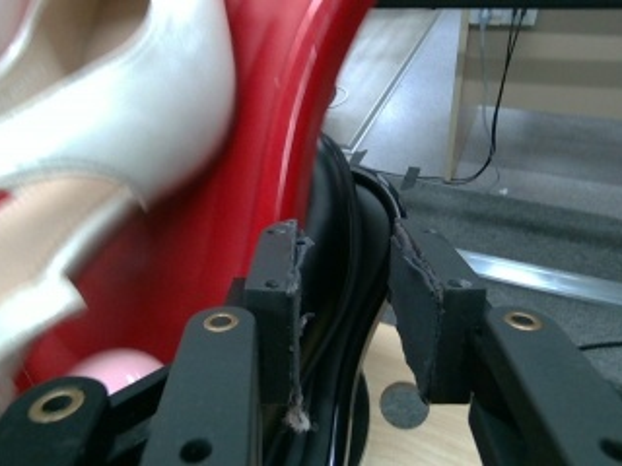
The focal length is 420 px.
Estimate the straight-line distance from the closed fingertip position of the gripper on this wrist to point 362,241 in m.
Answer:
0.206

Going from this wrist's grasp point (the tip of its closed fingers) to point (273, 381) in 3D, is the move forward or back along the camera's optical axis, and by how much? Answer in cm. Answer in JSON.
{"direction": "back", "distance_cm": 3.2}

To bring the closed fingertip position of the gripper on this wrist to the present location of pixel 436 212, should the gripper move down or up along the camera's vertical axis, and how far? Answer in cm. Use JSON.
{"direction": "up", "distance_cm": 8.0}

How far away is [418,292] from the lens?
86 mm

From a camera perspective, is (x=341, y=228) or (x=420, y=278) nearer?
(x=420, y=278)

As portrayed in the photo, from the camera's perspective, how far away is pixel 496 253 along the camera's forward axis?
1.356 m

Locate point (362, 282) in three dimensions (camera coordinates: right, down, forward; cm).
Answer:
(3.8, 3.6, 31.1)

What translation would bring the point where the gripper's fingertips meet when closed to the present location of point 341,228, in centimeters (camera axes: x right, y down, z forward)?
(1.2, -1.0, 18.9)

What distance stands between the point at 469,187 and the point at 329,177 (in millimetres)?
1412

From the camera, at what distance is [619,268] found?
1.256 metres

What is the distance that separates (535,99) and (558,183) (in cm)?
38.1

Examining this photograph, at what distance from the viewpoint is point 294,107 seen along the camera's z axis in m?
0.153

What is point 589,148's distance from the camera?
1652mm

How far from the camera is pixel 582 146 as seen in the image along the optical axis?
1.665m

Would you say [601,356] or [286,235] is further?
[601,356]

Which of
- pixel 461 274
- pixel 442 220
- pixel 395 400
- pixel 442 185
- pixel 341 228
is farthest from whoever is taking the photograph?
pixel 442 185

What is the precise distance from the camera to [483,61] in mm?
1318

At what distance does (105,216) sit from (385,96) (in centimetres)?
212.0

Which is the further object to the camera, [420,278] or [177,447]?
[420,278]

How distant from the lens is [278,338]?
0.077 m

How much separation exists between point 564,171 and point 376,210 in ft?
5.116

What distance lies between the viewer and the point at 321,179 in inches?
12.12

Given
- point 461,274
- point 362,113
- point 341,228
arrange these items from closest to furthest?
point 461,274 < point 341,228 < point 362,113

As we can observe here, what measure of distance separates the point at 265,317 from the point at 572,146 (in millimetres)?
1944

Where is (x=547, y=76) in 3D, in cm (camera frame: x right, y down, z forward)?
(71.1, -47.1, 126.1)

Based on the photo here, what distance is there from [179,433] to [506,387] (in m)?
0.045

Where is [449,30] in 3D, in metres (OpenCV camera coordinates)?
(0.834, -1.219, 2.519)
